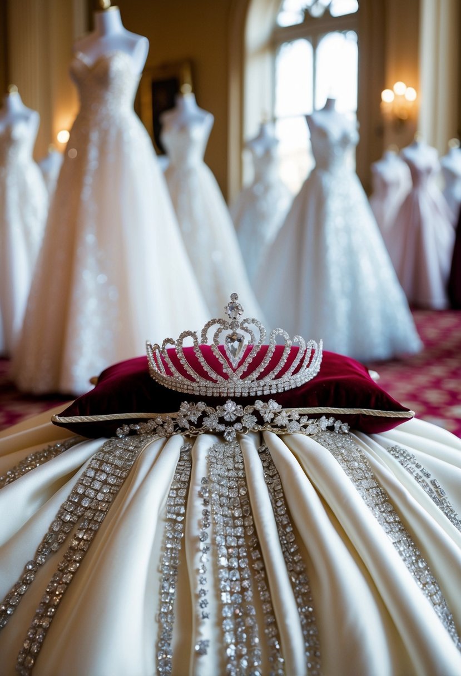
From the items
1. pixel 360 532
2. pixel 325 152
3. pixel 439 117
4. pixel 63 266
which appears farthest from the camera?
pixel 439 117

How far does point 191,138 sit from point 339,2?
5558mm

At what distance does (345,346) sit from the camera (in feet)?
11.8

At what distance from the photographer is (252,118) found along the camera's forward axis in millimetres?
9562

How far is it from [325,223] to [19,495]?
117 inches

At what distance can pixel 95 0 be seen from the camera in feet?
32.7

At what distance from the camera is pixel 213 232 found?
4.46 meters

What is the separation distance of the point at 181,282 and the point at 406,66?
6136mm

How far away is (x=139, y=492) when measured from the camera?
3.38 ft

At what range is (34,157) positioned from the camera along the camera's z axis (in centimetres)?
1018

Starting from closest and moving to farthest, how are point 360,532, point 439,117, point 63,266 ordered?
1. point 360,532
2. point 63,266
3. point 439,117

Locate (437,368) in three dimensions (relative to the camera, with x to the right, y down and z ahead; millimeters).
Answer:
(1129, 165, 3412)

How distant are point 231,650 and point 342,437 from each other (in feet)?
1.65

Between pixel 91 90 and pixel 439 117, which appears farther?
pixel 439 117

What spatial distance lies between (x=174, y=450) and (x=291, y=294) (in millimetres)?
2818

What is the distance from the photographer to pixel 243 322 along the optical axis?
1.27 metres

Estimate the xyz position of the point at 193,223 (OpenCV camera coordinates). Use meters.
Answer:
(-0.27, -0.83, 4.57)

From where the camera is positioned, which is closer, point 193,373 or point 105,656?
point 105,656

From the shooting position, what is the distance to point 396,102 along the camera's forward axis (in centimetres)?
788

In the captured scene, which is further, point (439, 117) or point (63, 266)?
point (439, 117)

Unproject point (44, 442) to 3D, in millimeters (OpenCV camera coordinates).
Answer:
(-410, 230, 1383)

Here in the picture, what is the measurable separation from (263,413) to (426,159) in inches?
246

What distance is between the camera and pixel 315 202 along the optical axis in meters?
3.86
